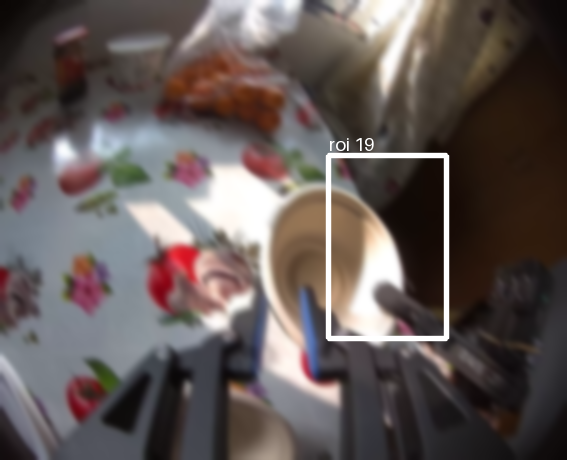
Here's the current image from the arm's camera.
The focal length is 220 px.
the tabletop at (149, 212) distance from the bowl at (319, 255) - 17.3 centimeters
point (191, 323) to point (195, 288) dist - 3.3 centimeters
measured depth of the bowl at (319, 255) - 19.0 centimeters
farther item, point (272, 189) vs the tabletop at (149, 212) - point (272, 189)
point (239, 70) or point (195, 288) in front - point (195, 288)
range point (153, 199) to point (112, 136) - 13.0 centimeters
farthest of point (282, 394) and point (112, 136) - point (112, 136)
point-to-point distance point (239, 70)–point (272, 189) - 20.0 centimeters
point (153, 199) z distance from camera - 19.8 centimeters
